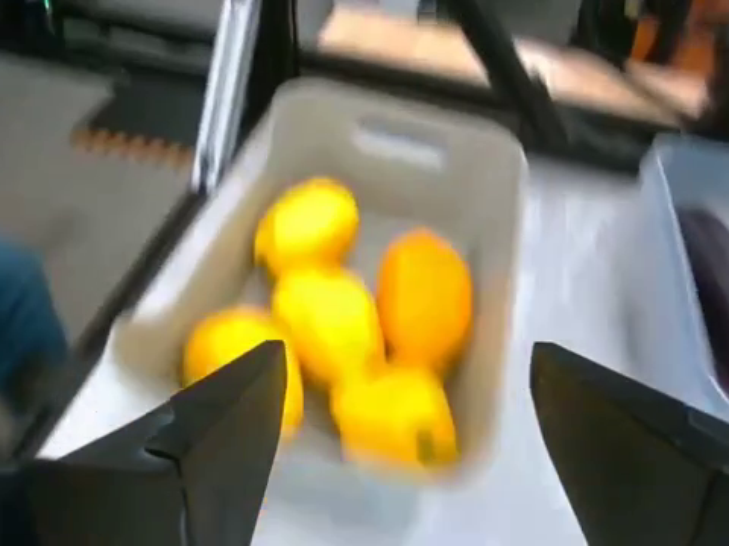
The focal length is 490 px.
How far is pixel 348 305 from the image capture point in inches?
9.27

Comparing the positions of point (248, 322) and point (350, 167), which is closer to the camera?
point (248, 322)

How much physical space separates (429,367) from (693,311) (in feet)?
0.399

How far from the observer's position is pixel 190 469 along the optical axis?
0.061 meters

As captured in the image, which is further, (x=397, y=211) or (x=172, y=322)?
(x=397, y=211)

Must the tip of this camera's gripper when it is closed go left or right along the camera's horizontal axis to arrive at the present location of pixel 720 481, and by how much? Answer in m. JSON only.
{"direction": "right", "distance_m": 0.031}

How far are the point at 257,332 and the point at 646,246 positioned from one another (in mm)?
231

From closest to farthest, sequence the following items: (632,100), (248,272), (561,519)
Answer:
(561,519) < (248,272) < (632,100)

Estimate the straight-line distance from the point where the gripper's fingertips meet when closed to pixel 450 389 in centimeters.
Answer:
15.1

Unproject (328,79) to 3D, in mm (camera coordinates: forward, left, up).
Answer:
(403, 29, 159)

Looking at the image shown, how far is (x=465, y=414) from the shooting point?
215mm

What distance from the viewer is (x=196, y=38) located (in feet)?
1.363

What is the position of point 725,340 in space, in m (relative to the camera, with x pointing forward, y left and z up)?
(0.248, -0.184, -0.034)

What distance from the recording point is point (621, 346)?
277mm

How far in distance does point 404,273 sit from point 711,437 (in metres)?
0.195

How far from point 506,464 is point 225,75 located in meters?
0.289

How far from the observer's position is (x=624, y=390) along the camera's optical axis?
3.18 inches

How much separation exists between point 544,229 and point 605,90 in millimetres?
223

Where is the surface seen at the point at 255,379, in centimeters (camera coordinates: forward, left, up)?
(8.3, 1.8, -1.8)

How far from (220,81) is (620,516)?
328mm

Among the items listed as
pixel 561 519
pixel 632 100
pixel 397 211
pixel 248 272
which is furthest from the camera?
pixel 632 100

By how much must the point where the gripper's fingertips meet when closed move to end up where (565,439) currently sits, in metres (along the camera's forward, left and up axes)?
(-0.019, -0.026, -0.012)

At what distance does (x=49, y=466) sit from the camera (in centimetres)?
3.7

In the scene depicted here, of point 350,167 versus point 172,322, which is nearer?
point 172,322

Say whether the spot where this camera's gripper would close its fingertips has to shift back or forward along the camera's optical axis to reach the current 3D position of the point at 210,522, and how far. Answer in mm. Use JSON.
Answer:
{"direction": "back", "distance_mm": 42}

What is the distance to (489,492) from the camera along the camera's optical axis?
0.721 feet

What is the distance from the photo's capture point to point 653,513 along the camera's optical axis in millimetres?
68
